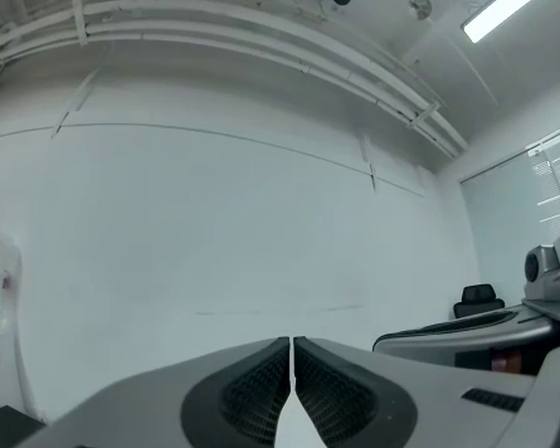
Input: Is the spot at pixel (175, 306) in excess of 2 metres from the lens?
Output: no
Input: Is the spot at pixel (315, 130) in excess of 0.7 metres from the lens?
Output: yes
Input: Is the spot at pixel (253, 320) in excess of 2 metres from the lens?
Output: no
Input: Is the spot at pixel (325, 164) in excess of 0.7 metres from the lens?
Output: yes
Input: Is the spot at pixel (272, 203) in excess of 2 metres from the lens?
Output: no
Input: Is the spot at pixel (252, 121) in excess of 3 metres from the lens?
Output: no
